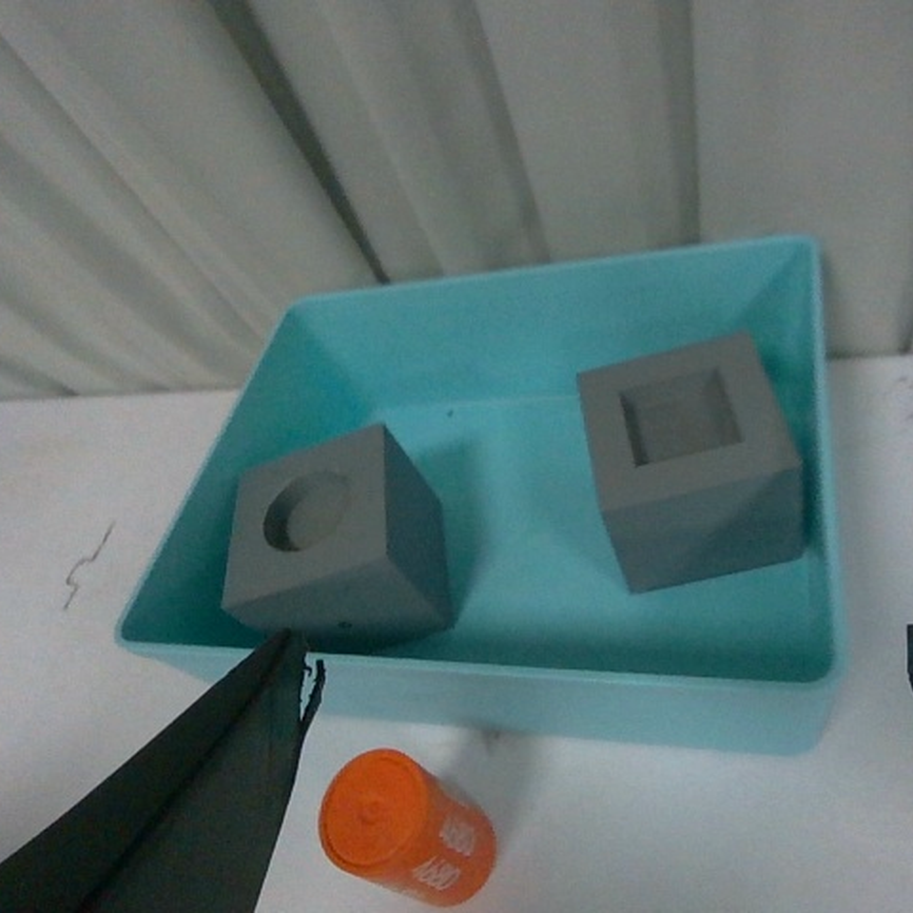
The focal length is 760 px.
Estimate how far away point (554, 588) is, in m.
0.412
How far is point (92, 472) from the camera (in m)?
0.609
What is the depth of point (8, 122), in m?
0.423
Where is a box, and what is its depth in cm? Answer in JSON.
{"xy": [466, 362], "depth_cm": 48.9}
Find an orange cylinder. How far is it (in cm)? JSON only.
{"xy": [398, 832], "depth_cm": 27.8}
